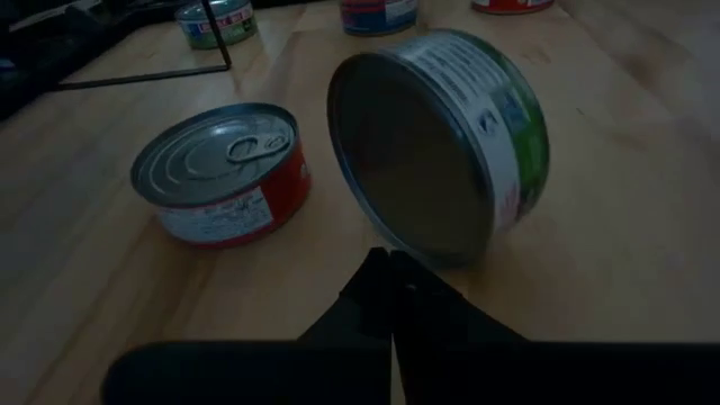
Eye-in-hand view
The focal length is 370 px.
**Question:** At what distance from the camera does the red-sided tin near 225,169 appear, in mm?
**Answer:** approx. 175 millimetres

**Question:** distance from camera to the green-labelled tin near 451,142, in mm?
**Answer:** approx. 100 millimetres

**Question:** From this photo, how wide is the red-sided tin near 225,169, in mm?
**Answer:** approx. 71 millimetres

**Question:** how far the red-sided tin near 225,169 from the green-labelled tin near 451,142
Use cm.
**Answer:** approx. 11.7 centimetres

